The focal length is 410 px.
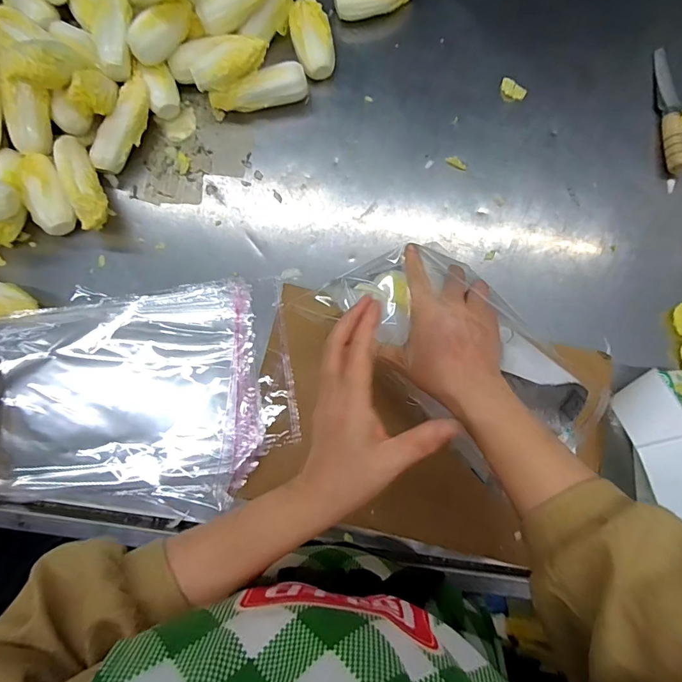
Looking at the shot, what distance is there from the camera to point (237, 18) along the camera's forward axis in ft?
1.749

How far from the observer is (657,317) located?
0.520m

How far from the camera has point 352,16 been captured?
1.891 ft

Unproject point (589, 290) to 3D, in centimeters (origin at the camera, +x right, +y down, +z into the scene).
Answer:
(33.0, -6.9, 53.3)

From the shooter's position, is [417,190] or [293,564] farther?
[417,190]

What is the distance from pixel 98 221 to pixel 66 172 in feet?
0.228

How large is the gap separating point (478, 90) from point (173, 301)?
20.70 inches

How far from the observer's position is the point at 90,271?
0.545 meters

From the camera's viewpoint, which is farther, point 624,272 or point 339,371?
point 624,272

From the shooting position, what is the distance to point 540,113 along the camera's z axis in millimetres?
566

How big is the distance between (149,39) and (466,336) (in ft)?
1.836

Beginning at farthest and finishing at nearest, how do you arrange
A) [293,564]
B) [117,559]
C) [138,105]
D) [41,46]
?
1. [138,105]
2. [41,46]
3. [293,564]
4. [117,559]

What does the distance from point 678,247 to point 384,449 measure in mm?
531

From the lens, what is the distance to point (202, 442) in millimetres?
510

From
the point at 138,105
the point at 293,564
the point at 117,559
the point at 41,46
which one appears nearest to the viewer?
the point at 117,559

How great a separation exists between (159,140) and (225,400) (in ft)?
1.248

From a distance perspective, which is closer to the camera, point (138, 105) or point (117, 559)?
point (117, 559)

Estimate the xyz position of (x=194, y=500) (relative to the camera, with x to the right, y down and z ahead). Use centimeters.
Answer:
(-17.3, 18.8, 50.3)

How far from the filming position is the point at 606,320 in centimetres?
52.7

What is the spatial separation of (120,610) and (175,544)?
46 mm

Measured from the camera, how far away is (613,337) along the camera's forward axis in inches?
20.51

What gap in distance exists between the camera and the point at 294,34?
568mm

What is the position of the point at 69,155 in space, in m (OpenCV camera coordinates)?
(-0.348, -0.240, 0.522)
